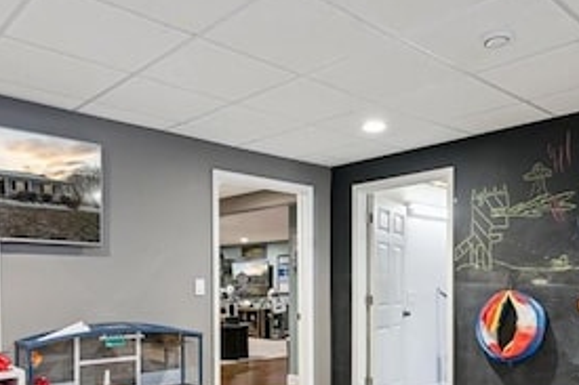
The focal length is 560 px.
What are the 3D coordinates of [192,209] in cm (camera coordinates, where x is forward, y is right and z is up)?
(464, -76, -17)

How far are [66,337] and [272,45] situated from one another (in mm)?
2354

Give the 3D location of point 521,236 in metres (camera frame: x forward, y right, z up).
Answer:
(4.15, 1.77, -0.35)

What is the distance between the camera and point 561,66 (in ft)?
10.2

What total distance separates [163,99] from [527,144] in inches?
104

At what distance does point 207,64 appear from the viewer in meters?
3.20

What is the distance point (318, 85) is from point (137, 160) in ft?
5.44

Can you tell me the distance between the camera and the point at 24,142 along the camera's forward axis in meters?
3.85

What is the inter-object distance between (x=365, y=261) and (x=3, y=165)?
10.3 feet

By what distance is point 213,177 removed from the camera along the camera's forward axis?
15.8 ft

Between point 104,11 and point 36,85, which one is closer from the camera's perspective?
point 104,11

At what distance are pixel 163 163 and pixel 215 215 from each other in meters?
0.61

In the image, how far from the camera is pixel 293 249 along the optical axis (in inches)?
226

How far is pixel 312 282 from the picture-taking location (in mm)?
5407

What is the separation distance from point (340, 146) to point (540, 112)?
5.39 feet

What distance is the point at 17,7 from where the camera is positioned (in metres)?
2.68

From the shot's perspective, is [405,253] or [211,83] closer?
[211,83]

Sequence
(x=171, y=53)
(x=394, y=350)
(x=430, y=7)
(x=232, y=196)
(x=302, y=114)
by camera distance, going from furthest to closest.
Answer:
(x=232, y=196)
(x=394, y=350)
(x=302, y=114)
(x=171, y=53)
(x=430, y=7)

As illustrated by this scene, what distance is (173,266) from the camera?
4.49 m

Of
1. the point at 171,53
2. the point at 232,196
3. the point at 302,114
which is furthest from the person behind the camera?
the point at 232,196

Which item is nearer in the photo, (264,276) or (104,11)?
(104,11)

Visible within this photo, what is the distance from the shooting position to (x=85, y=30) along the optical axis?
2875mm

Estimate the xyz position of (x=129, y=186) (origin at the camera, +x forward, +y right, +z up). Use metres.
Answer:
(4.34, -1.17, 0.01)
